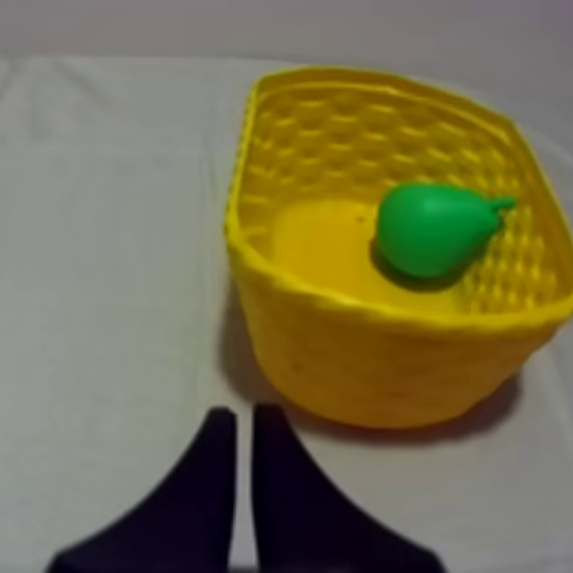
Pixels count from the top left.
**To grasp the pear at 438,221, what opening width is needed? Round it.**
7 centimetres

